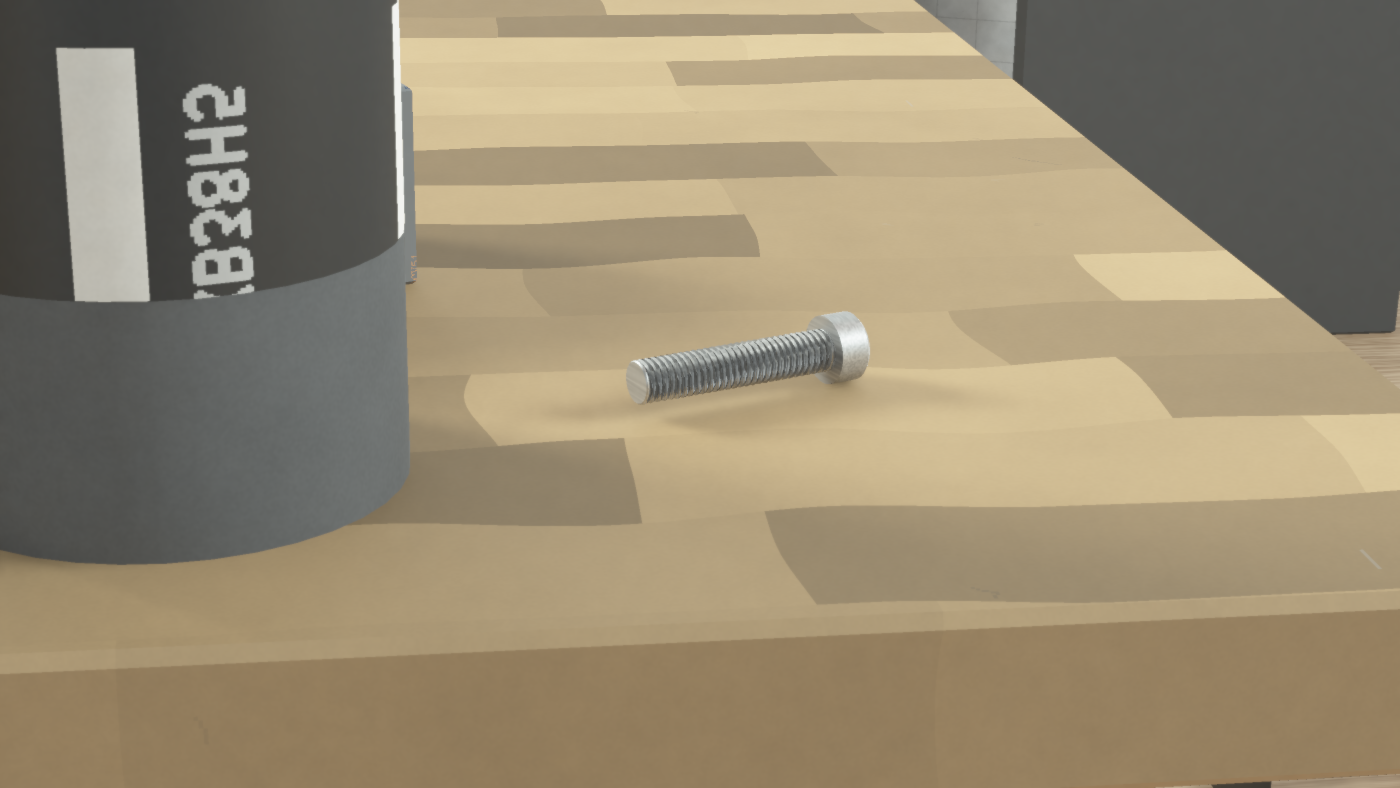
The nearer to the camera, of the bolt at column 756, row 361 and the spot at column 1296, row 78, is the bolt at column 756, row 361.
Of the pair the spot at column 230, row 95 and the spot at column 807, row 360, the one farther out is the spot at column 807, row 360.
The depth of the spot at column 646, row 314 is 47 cm.
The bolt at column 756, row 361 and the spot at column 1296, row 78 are 238 cm apart.
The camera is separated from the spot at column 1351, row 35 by 267 cm.
